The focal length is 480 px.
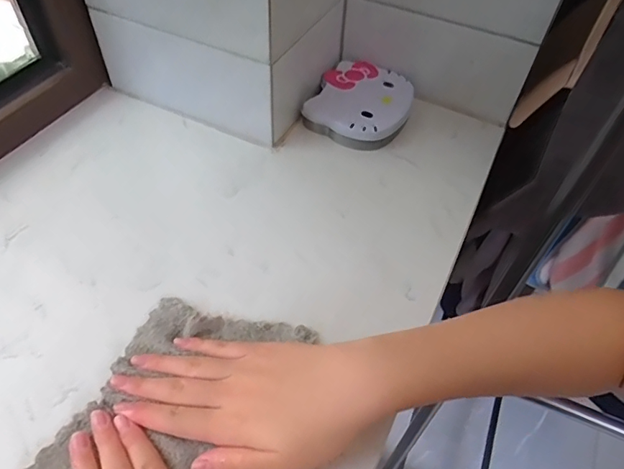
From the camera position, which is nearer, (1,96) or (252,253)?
(252,253)

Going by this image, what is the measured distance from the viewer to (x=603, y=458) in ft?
2.81

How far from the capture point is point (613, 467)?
84.6 centimetres

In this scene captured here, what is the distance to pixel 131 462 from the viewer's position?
0.28m

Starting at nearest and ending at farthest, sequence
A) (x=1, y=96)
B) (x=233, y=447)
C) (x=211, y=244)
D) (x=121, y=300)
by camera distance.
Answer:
(x=233, y=447), (x=121, y=300), (x=211, y=244), (x=1, y=96)

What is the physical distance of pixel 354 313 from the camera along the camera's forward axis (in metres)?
0.37

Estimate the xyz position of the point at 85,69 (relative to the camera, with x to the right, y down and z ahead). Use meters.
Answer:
(-0.240, -0.175, 0.506)

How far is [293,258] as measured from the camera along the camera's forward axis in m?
0.40

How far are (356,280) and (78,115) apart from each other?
1.125 ft

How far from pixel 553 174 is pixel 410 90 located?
191 millimetres

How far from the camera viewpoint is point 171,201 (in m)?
0.44

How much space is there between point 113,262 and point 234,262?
0.318 feet

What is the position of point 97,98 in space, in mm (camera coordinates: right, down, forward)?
(-234, -148, 519)

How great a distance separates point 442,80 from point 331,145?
0.490 feet

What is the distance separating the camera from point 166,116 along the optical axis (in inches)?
19.85

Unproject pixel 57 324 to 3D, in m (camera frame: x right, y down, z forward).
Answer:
(-0.186, 0.066, 0.349)

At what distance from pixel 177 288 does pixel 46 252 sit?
0.11m

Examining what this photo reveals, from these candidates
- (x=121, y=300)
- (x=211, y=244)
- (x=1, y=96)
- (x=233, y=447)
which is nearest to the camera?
(x=233, y=447)

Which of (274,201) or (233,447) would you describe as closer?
(233,447)

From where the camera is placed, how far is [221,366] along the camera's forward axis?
318mm

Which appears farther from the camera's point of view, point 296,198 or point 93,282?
point 296,198

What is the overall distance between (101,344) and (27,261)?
0.336 feet

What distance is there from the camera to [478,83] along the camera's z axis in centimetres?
50.7
